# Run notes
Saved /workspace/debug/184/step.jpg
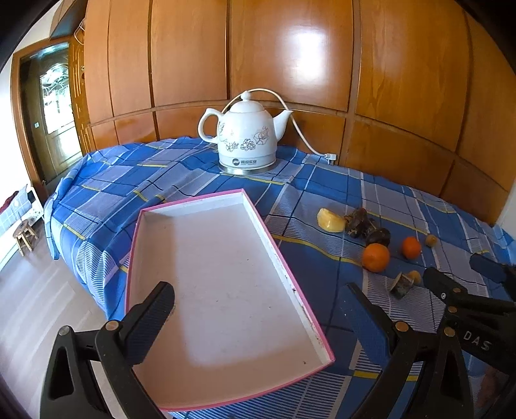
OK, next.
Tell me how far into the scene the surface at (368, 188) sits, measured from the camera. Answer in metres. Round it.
0.44 m or so.
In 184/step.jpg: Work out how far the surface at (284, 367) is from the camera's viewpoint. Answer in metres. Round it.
Looks like 0.15 m.
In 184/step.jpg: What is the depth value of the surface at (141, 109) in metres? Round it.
The camera is 0.68 m from the surface at (141, 109).
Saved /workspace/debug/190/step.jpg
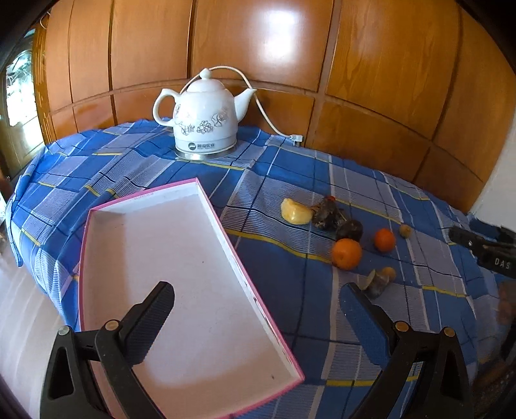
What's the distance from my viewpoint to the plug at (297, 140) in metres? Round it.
Its depth is about 0.50 m.
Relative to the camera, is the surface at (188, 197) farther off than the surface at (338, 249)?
Yes.
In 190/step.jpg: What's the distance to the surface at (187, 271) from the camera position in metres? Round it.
0.21 m or so.
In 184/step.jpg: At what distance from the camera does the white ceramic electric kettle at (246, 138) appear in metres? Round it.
Looks like 0.41 m.
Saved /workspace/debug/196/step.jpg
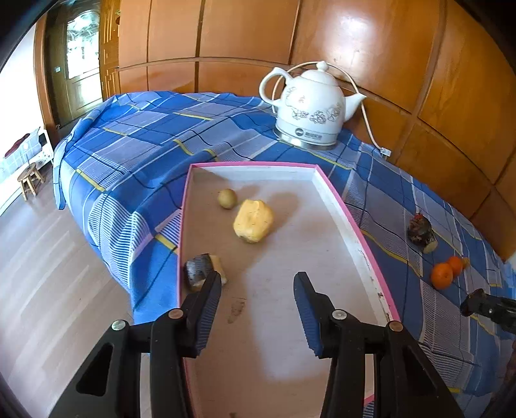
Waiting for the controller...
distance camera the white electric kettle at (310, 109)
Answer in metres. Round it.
Estimated at 0.33 m.
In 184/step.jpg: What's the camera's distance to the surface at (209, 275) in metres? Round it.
Around 0.24 m.
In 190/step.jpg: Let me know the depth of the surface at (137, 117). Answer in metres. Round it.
Around 0.57 m.
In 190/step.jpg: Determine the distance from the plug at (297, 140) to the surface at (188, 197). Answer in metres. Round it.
Best guess: 0.35 m.
